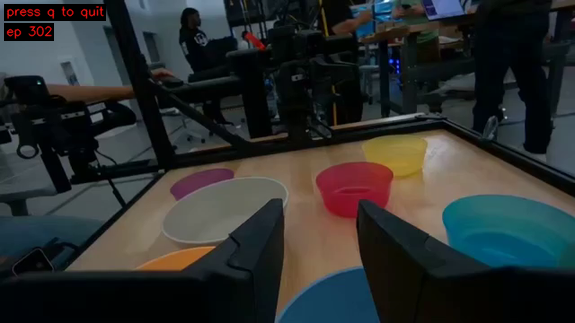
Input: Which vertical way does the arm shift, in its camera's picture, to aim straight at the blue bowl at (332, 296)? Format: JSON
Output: {"estimate": "down"}
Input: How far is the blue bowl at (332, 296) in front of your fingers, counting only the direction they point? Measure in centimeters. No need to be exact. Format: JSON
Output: {"estimate_cm": 9}
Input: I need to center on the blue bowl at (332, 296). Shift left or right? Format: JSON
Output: {"estimate": "right"}
